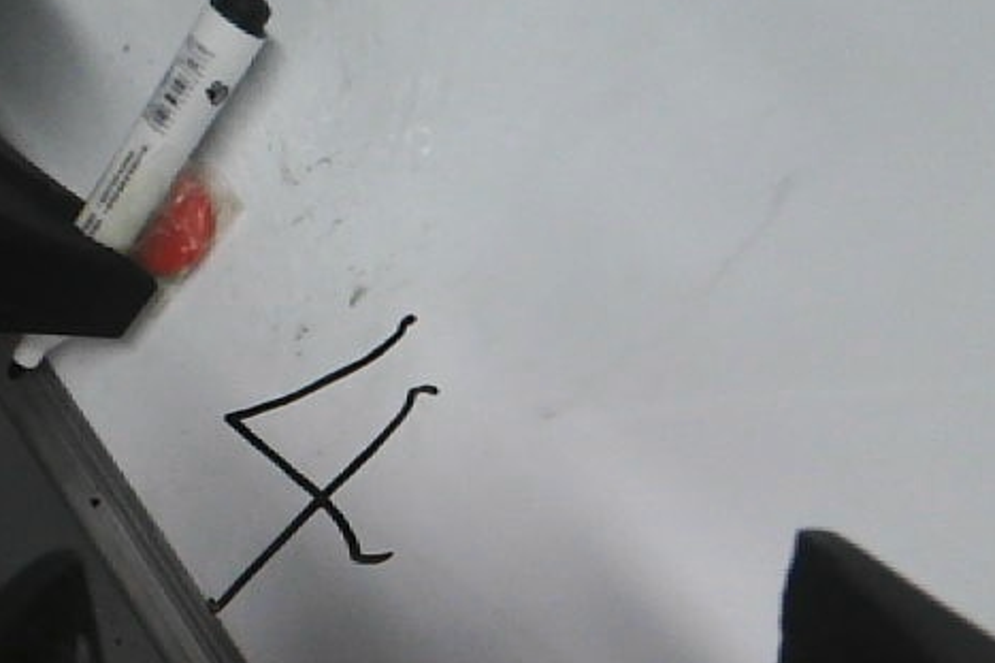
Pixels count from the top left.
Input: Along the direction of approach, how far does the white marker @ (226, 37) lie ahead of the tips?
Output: 16.7 centimetres
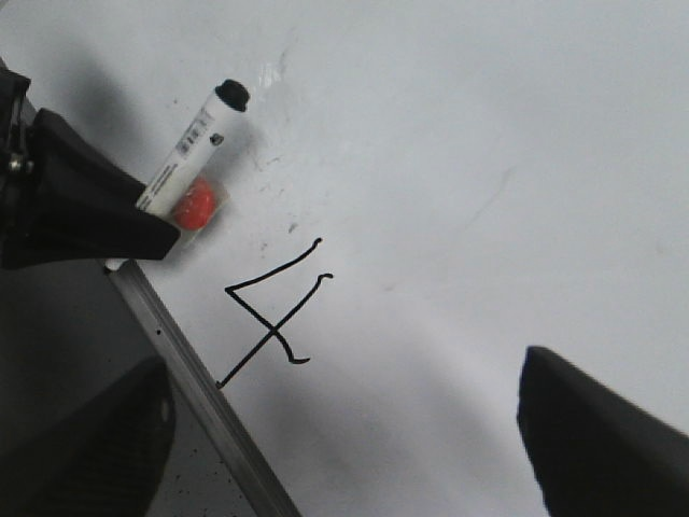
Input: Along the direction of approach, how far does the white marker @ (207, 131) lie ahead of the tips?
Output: 14.5 centimetres
